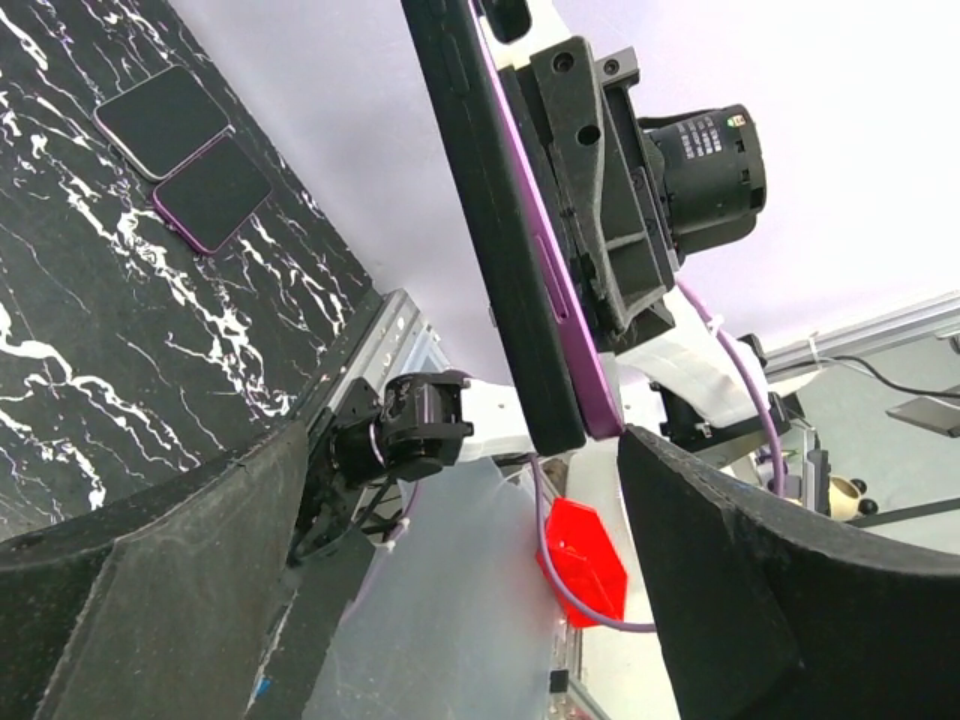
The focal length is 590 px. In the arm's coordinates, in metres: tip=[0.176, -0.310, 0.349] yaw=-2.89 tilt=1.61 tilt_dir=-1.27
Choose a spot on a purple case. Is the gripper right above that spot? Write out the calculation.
Purple case: pixel (602, 411)
Spot straight below the gripper: (461, 436)
Offset right in the picture: about 0.001 m
Offset up in the picture: about -0.008 m, after correcting for the viewing angle (in raw pixels, the point is above the landing spot)
Picture right, in the arm's axes = (cos(yaw), sin(yaw)) = (cos(-2.89), sin(-2.89)) = (-0.969, -0.249)
Picture up, in the arm's axes = (-sin(yaw), cos(yaw)) = (0.249, -0.969)
Move = offset right * picture right + offset up * picture up = 0.001 * (-0.969, -0.249) + (-0.008) * (0.249, -0.969) = (-0.003, 0.008) m
New position = tip + move = (0.176, -0.310) + (-0.003, 0.008) = (0.173, -0.302) m
Length of the move = sqrt((-0.003)^2 + 0.008^2) = 0.009 m
Lined up (within 0.02 m)? 0.009 < 0.02, so yes
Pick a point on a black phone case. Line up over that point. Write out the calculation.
Black phone case: pixel (441, 23)
Spot straight below the gripper: (461, 436)
Offset right in the picture: about -0.073 m
Offset up in the picture: about 0.032 m
Picture right, in the arm's axes = (cos(yaw), sin(yaw)) = (cos(-2.89), sin(-2.89)) = (-0.969, -0.249)
Picture up, in the arm's axes = (-sin(yaw), cos(yaw)) = (0.249, -0.969)
Move = offset right * picture right + offset up * picture up = -0.073 * (-0.969, -0.249) + 0.032 * (0.249, -0.969) = (0.079, -0.013) m
New position = tip + move = (0.176, -0.310) + (0.079, -0.013) = (0.255, -0.323) m
Length of the move = sqrt(0.079^2 + (-0.013)^2) = 0.080 m
Lined up to begin with (within 0.02 m)? 0.080 >= 0.02, so no
